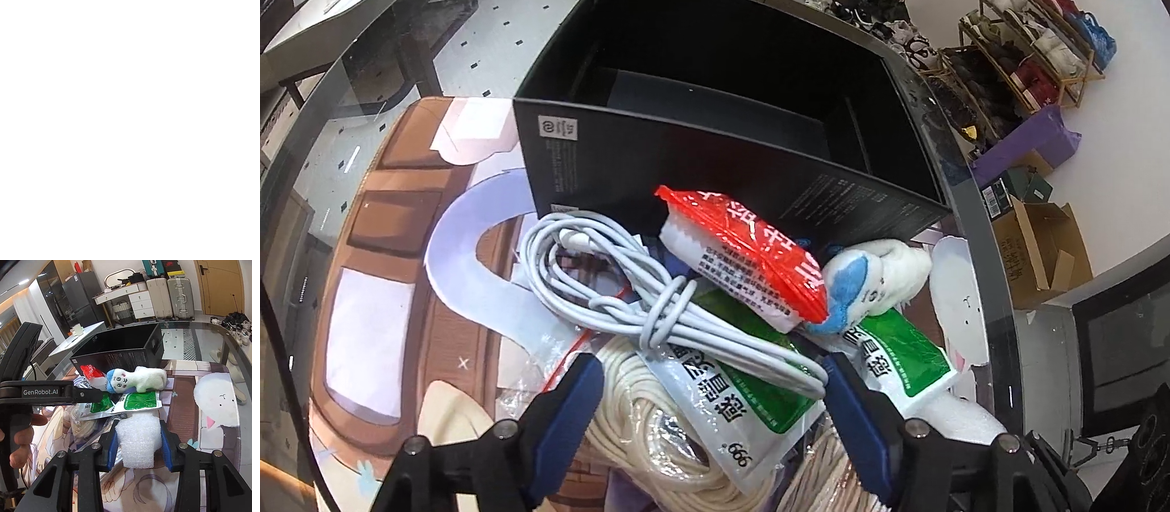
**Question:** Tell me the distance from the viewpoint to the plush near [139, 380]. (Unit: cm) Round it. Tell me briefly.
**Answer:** Estimated at 17 cm.

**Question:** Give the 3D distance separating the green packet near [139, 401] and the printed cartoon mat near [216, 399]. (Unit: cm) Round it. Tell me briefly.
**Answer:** ~12 cm

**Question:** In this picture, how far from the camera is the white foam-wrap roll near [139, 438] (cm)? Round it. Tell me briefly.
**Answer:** Depth: 9 cm.

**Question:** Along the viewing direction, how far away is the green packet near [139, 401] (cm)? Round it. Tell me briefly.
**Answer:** I'd estimate 16 cm.

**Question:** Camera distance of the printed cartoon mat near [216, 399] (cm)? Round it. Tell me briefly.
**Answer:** Its depth is about 14 cm.

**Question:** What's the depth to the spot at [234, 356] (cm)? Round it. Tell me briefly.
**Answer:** Close to 21 cm.

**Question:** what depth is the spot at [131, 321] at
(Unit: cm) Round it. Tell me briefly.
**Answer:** Maybe 190 cm.

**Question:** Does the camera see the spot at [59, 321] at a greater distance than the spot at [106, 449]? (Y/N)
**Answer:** Y

